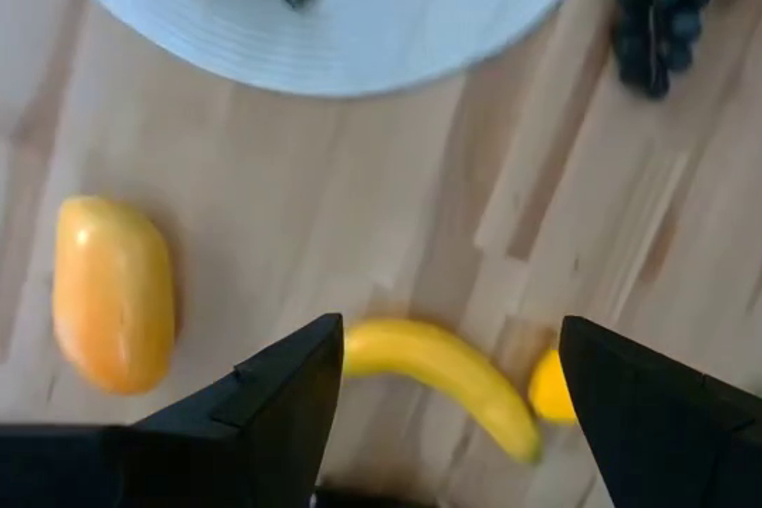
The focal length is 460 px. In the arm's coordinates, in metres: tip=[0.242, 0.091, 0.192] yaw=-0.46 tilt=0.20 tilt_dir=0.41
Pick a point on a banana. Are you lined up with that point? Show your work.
Banana: at (398, 346)
Spot straight below the gripper: (394, 228)
Error right in the picture ≈ 0.000 m
Error up in the picture ≈ -0.075 m
Picture right, in the arm's axes = (cos(yaw), sin(yaw)) = (cos(-0.46), sin(-0.46)) = (0.896, -0.444)
Picture up, in the arm's axes = (-sin(yaw), cos(yaw)) = (0.444, 0.896)
Move = error right × picture right + error up × picture up = 0.000 × (0.896, -0.444) + (-0.075) × (0.444, 0.896) = (-0.033, -0.067) m
New position = tip + move = (0.242, 0.091) + (-0.033, -0.067) = (0.209, 0.024) m
Distance to move = √((-0.033)² + (-0.067)²) = 0.075 m
Lined up (within 0.02 m)? 0.075 ≥ 0.02, so no
